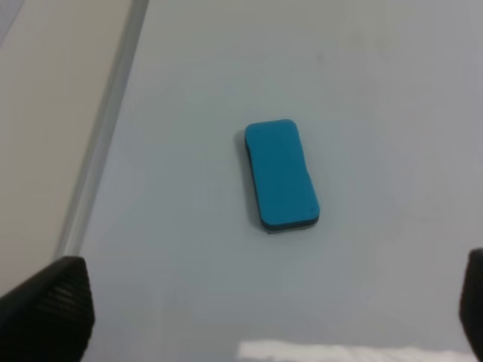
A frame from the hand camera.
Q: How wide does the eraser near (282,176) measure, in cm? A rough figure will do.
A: 5 centimeters
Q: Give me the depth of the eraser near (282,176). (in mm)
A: 373 millimeters
